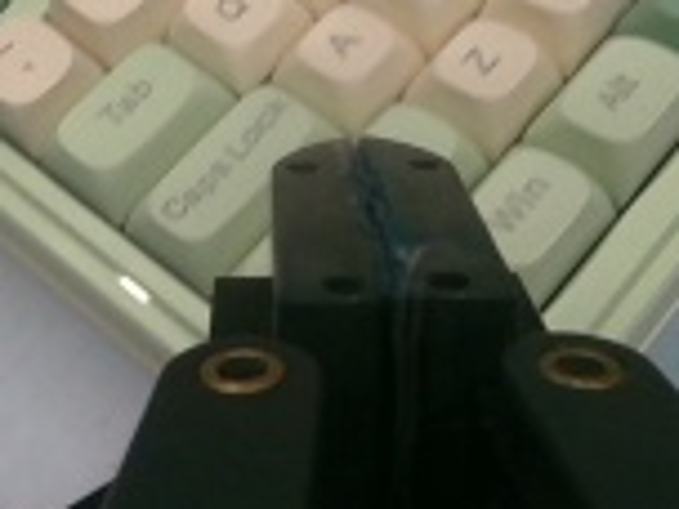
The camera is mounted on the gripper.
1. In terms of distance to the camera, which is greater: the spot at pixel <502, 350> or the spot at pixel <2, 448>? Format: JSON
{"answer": "spot at pixel <2, 448>"}
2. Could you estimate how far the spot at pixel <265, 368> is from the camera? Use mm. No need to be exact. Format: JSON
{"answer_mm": 79}
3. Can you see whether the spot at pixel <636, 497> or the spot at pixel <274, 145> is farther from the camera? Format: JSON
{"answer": "spot at pixel <274, 145>"}
